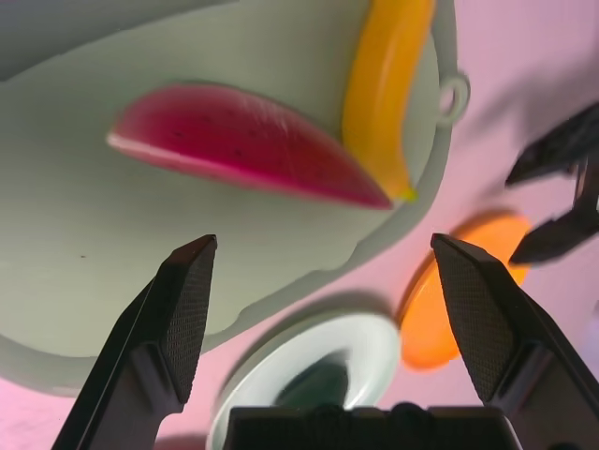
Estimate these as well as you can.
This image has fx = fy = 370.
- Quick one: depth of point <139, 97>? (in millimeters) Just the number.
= 176
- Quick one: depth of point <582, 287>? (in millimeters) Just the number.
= 550
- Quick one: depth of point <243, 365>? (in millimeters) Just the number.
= 285
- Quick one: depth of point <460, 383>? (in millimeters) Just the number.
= 490
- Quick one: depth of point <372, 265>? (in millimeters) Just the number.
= 304
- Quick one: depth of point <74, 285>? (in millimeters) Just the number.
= 199
